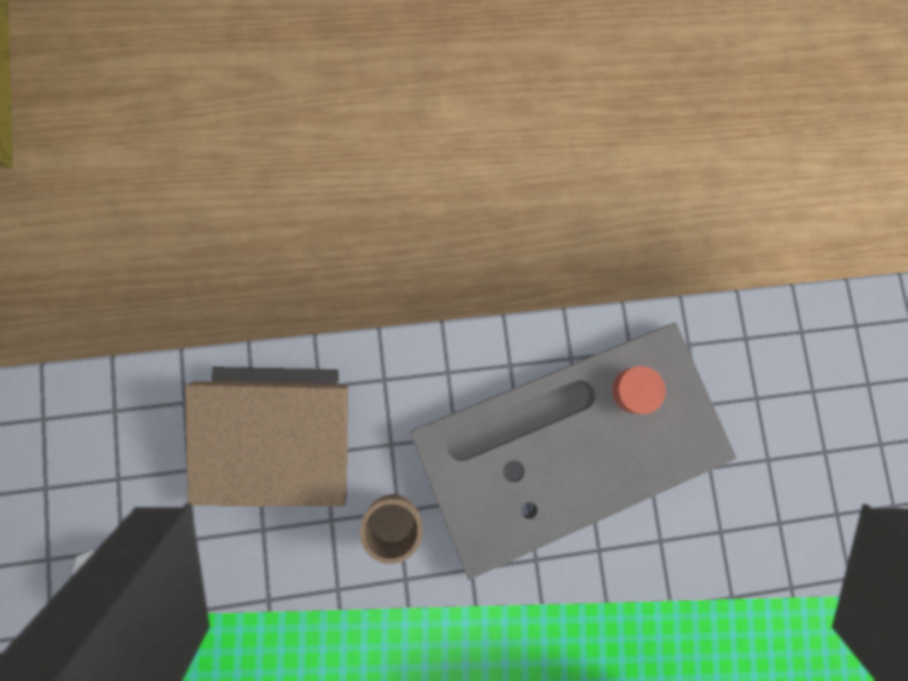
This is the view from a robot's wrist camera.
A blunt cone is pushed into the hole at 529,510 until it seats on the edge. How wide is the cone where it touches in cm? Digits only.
1
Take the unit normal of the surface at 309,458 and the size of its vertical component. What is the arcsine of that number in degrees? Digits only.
75
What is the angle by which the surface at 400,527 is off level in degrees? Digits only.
1
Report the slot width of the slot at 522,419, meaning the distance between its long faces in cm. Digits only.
2
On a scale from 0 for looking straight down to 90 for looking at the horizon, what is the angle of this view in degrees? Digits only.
9
